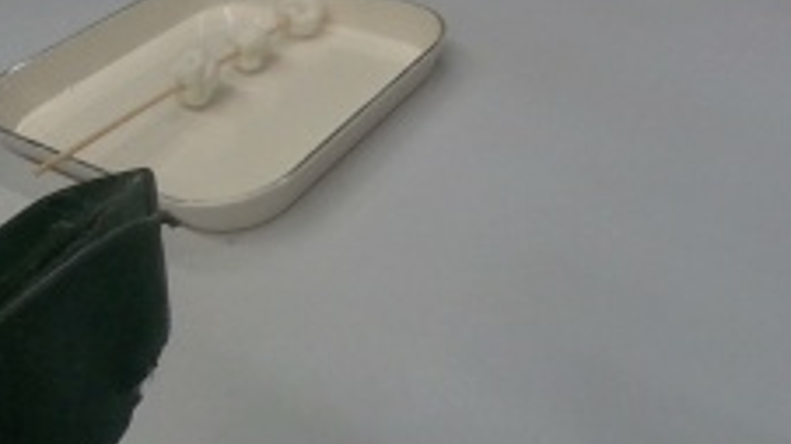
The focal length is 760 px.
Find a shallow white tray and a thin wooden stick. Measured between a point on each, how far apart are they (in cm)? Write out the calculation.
Shallow white tray: pixel (239, 152), depth ≈ 28.4 cm
Thin wooden stick: pixel (64, 155), depth ≈ 26.8 cm
Gap across the image ≈ 5.8 cm
Depth gap = 28.4 - 26.8 = 1.6 cm
Distance = √(gap across the image² + depth gap²) = √(5.8² + 1.6²) = 6.0 cm
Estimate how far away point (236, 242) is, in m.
0.249
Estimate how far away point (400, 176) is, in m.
0.272
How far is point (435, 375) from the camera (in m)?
0.205
